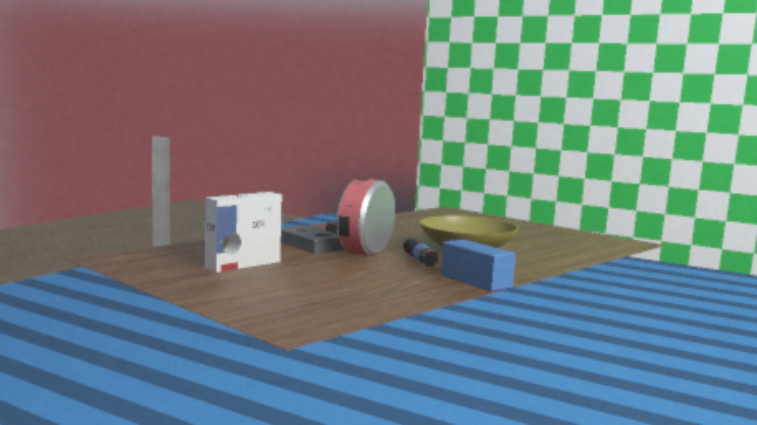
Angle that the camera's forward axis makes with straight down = 81 degrees
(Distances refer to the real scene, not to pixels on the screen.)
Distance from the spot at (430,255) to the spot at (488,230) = 0.143 m
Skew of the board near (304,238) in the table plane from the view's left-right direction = 49 degrees
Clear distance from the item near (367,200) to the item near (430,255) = 0.017 m
